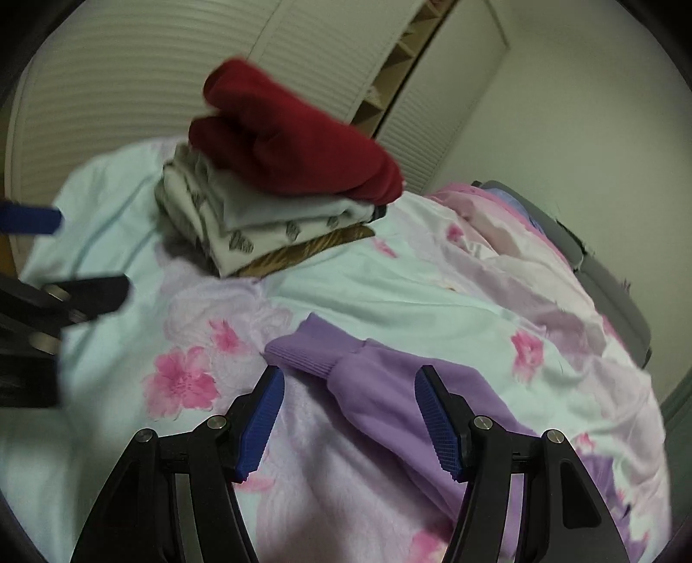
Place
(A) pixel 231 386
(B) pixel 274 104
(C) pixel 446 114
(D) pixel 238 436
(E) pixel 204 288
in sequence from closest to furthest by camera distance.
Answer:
(D) pixel 238 436 → (A) pixel 231 386 → (B) pixel 274 104 → (E) pixel 204 288 → (C) pixel 446 114

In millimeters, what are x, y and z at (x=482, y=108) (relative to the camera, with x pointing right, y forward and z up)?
(1149, 1674, 1656)

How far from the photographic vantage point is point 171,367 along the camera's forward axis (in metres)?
0.116

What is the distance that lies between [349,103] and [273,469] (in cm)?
147.7

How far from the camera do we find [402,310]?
27.0cm

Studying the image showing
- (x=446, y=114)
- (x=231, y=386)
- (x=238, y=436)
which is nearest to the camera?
(x=238, y=436)

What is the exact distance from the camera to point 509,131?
62.89 inches

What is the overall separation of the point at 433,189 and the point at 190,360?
94.26 inches

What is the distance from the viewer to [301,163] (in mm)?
180

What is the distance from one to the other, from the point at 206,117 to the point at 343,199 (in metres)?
0.176

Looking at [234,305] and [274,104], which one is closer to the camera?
[274,104]

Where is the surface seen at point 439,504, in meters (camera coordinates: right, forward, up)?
(0.060, 0.133, -0.138)

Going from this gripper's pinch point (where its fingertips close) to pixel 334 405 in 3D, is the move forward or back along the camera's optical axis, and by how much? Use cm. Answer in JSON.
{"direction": "forward", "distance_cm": 4.1}

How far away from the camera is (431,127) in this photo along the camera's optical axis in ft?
5.297

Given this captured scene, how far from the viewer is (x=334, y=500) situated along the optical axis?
4.83 inches

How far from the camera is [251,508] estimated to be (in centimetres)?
8.7

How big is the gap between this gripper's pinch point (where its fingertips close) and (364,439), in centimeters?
6.5

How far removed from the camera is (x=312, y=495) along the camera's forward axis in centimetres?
11.6

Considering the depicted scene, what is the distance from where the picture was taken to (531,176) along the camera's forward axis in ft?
5.208

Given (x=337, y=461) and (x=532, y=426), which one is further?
(x=532, y=426)

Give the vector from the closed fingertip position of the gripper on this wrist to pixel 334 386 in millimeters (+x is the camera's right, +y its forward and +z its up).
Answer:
(-10, 27, -17)

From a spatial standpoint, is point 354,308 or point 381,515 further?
point 354,308

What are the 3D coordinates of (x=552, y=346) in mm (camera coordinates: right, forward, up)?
(259, 267, -61)

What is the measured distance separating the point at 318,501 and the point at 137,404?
0.354 ft

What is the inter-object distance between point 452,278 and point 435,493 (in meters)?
0.333

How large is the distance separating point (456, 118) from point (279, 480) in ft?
7.913

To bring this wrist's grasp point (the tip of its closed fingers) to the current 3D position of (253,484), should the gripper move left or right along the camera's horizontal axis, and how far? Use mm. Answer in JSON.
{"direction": "left", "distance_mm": 47}
